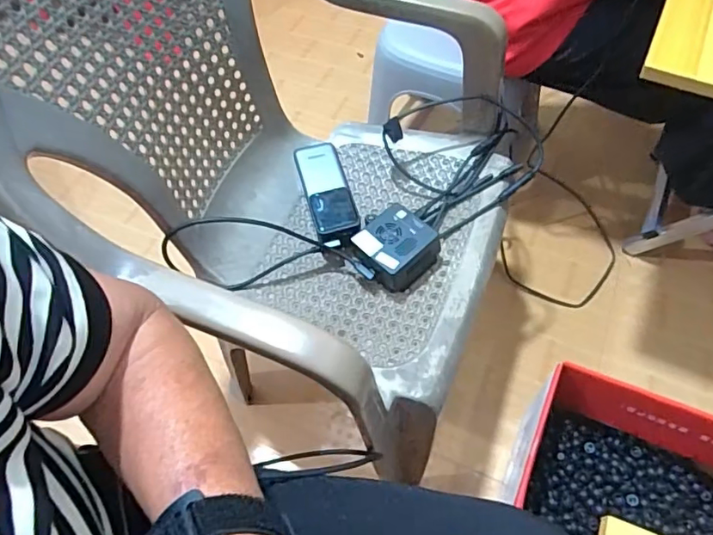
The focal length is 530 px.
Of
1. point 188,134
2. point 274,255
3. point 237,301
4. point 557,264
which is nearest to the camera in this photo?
point 237,301

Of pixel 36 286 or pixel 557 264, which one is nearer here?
pixel 36 286

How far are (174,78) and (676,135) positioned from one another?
0.745 m

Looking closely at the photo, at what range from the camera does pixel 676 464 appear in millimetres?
708

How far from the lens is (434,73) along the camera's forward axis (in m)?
0.836

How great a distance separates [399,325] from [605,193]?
68.7cm

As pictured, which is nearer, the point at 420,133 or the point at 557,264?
the point at 420,133

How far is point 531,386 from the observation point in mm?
848

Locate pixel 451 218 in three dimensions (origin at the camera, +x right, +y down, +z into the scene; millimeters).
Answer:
(125, -64, 670)

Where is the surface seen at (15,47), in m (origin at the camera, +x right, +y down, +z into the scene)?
(-0.253, -0.165, 0.412)

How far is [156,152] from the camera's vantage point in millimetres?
545

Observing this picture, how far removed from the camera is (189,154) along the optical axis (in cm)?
59.9

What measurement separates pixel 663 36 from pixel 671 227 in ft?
1.476

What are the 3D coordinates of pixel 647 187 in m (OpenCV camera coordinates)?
(0.611, -0.167, 1.056)

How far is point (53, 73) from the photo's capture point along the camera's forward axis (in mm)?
437

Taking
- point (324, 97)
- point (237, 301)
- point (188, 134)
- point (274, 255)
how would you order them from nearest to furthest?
1. point (237, 301)
2. point (188, 134)
3. point (274, 255)
4. point (324, 97)

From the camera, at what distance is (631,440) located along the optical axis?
0.717 metres

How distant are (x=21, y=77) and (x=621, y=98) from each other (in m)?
0.734

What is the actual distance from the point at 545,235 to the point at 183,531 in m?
0.881

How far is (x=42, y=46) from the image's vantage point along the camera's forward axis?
43.0 cm

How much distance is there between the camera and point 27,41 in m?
0.420

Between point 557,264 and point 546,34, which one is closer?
point 546,34

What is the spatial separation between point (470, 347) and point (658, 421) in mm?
309
